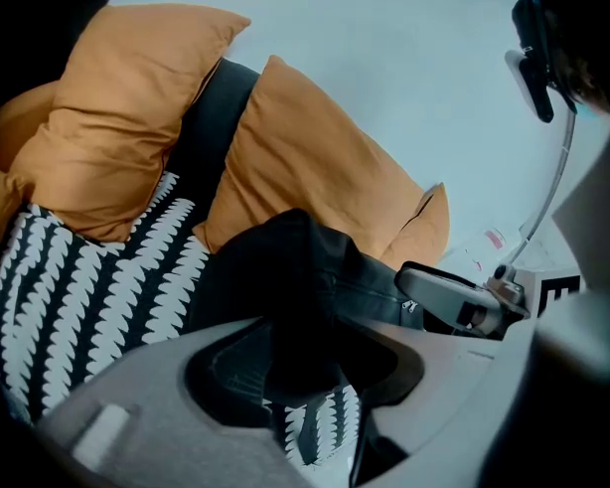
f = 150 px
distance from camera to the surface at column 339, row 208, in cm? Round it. 27
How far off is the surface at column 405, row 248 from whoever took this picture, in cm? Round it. 50
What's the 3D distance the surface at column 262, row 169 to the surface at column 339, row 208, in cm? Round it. 15
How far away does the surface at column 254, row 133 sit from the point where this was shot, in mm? 194
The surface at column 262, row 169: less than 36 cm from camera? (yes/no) yes
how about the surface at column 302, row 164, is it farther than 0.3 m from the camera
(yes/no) no
